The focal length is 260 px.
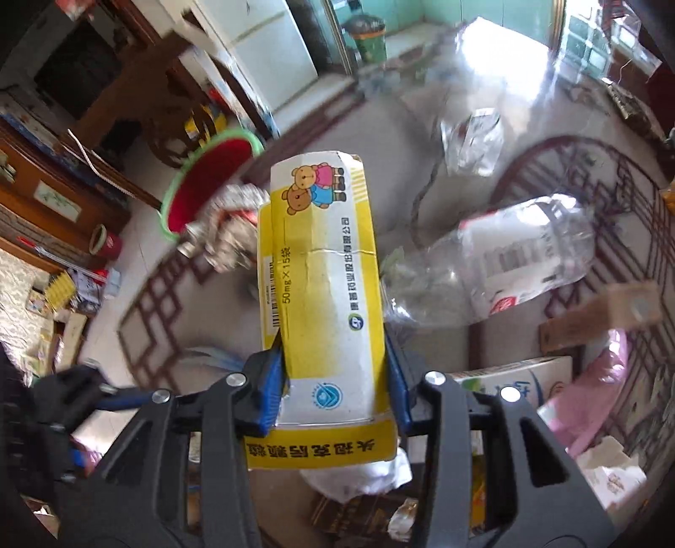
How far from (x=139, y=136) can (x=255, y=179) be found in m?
3.21

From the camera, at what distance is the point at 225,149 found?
18.69 inches

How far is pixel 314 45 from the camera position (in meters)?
1.35

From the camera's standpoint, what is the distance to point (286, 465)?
80 mm

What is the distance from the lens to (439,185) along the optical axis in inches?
8.14

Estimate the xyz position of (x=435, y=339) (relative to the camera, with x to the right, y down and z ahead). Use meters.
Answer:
(0.070, 0.054, 0.170)

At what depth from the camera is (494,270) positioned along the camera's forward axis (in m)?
0.12

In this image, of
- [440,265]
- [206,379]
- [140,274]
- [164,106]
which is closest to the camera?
[440,265]

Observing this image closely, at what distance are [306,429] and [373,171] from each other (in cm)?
21.3

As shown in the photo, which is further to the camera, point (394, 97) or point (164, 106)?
point (164, 106)

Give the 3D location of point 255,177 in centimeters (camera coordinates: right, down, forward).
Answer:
(-9.0, -9.8, 27.0)

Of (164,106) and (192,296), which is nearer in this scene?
(192,296)

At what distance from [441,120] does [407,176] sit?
0.09 meters

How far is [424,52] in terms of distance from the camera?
28.1 centimetres

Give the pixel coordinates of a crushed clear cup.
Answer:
[472,139]

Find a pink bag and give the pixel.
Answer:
(591,392)

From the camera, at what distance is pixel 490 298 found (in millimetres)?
129

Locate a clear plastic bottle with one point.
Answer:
(506,269)

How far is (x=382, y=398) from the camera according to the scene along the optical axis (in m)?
0.09

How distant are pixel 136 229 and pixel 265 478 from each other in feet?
6.96
